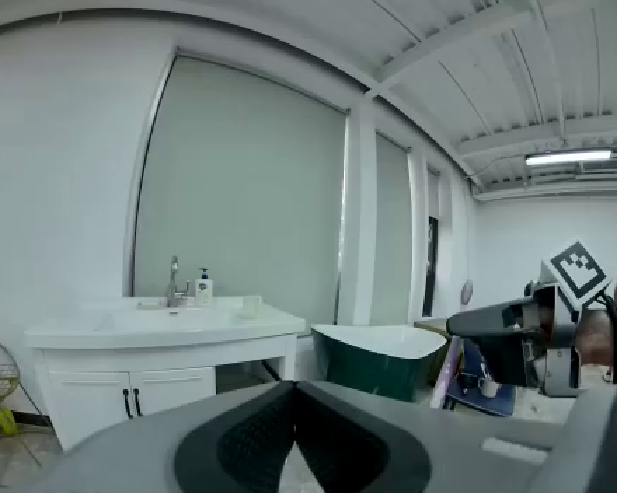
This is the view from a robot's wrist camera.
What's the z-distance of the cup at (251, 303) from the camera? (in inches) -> Around 34.6 in
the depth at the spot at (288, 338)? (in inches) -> Around 31.2 in
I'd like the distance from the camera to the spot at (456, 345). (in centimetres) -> Around 21.6 cm
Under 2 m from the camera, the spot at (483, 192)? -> No
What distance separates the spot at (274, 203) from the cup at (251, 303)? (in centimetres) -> Around 84.6 cm
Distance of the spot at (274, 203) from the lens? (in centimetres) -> Around 151.6 cm
